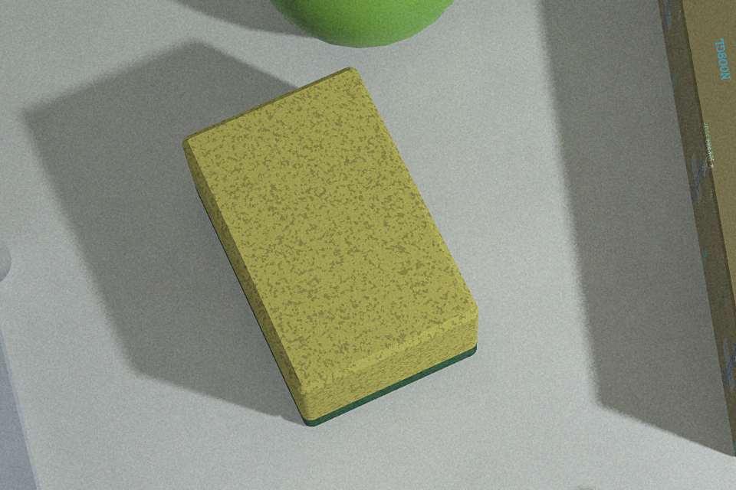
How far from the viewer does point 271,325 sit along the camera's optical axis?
0.543 m

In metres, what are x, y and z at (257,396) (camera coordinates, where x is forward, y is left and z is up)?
(0.574, 0.032, -0.044)

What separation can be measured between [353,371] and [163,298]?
76 mm

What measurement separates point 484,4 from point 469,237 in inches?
3.08

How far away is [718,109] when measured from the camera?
56.0 centimetres

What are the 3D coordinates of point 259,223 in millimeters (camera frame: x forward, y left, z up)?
(553, 30, 6)

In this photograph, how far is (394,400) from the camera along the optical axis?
0.572m

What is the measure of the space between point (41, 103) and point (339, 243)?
119 mm

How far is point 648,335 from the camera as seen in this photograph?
0.575m

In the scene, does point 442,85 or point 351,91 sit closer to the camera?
point 351,91

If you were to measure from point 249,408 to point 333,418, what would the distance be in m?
0.025

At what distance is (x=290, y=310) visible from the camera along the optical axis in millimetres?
544

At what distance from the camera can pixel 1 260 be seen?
1.905ft

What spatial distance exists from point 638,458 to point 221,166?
0.477ft

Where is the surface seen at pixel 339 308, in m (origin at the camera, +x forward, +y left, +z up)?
(0.543, 0.008, -0.018)

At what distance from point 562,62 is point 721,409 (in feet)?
0.391

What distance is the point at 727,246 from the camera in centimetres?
54.6

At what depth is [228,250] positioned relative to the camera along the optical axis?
562 millimetres

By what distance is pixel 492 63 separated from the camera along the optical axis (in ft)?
1.996
